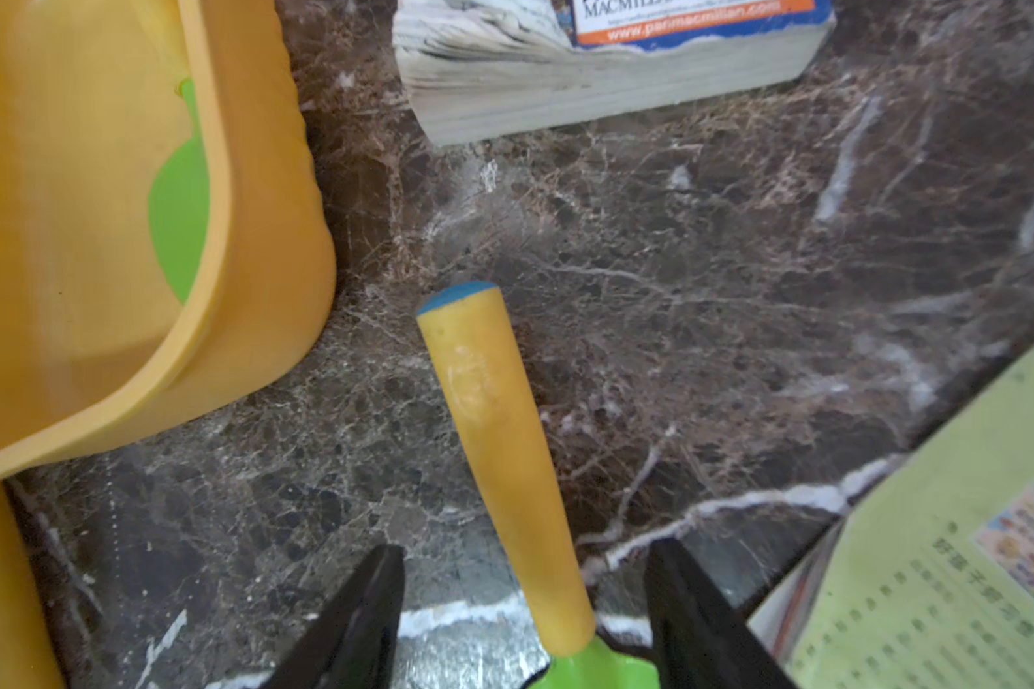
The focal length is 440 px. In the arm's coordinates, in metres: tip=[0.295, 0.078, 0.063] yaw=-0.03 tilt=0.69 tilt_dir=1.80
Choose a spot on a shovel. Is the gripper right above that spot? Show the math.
Shovel: pixel (593, 680)
Where the gripper would land: (541, 535)
Offset right in the image ≈ 0.012 m
Offset up in the image ≈ -0.042 m
Image right, in the arm's axes = (cos(yaw), sin(yaw)) = (cos(-0.03), sin(-0.03)) = (1.000, -0.030)
Image up, in the arm's axes = (-sin(yaw), cos(yaw)) = (0.030, 1.000)
Move = offset right · image right + offset up · image up = 0.012 · (1.000, -0.030) + (-0.042) · (0.030, 1.000) = (0.011, -0.042) m
New position = tip + move = (0.295, 0.078) + (0.011, -0.042) = (0.306, 0.036) m
Length of the move = √(0.011² + (-0.042)²) = 0.043 m
Lined up (within 0.02 m)? 0.043 ≥ 0.02, so no
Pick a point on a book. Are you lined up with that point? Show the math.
Book: pixel (549, 27)
Where the gripper would land: (541, 535)
Offset right in the image ≈ 0.007 m
Offset up in the image ≈ 0.133 m
Image right, in the arm's axes = (cos(yaw), sin(yaw)) = (cos(-0.03), sin(-0.03)) = (1.000, -0.030)
Image up, in the arm's axes = (-sin(yaw), cos(yaw)) = (0.030, 1.000)
Move = offset right · image right + offset up · image up = 0.007 · (1.000, -0.030) + 0.133 · (0.030, 1.000) = (0.011, 0.133) m
New position = tip + move = (0.295, 0.078) + (0.011, 0.133) = (0.306, 0.211) m
Length of the move = √(0.011² + 0.133²) = 0.133 m
Lined up (within 0.02 m)? 0.133 ≥ 0.02, so no
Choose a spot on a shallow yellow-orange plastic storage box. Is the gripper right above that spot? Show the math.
Shallow yellow-orange plastic storage box: pixel (53, 353)
Where the gripper would land: (541, 535)
Offset right in the image ≈ -0.211 m
Offset up in the image ≈ 0.054 m
Image right, in the arm's axes = (cos(yaw), sin(yaw)) = (cos(-0.03), sin(-0.03)) = (1.000, -0.030)
Image up, in the arm's axes = (-sin(yaw), cos(yaw)) = (0.030, 1.000)
Move = offset right · image right + offset up · image up = -0.211 · (1.000, -0.030) + 0.054 · (0.030, 1.000) = (-0.209, 0.060) m
New position = tip + move = (0.295, 0.078) + (-0.209, 0.060) = (0.086, 0.138) m
Length of the move = √((-0.209)² + 0.060²) = 0.217 m
Lined up (within 0.02 m)? 0.217 ≥ 0.02, so no
